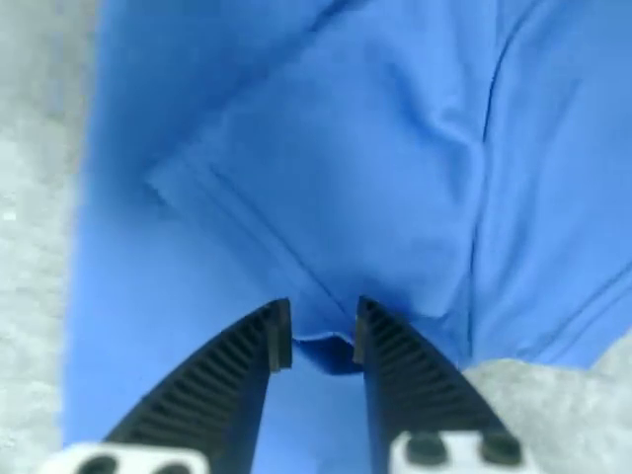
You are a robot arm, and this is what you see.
What's the z-distance of the blue shirt at 347,149 from the camera? I need it in millimetres.

132mm.

How far is pixel 626,42 from me, looking through this camera? I need it in millimetres.

129mm.

Camera distance of pixel 548,351? I need it in millimetres.

162mm.

Judging from the image, how far is pixel 626,42 from the blue shirt at 347,149? I need it in millimetres.

87mm.

Please tell me the depth of pixel 450,268 as seen from the camera. I need it in millimetres.

138mm.

